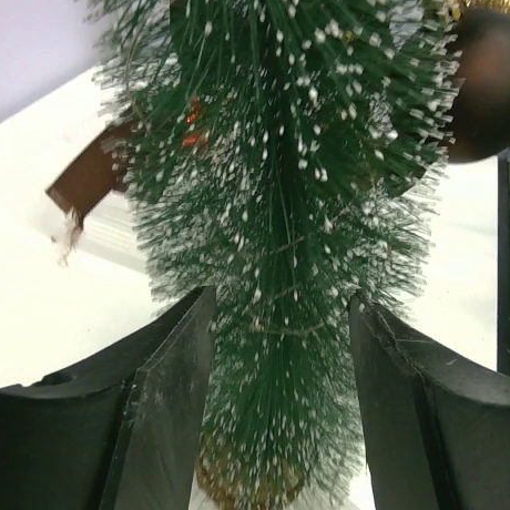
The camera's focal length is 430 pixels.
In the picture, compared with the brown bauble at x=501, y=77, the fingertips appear lower.
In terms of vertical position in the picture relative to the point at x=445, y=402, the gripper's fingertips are further up.
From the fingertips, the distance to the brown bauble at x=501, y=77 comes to 9.6 centimeters.
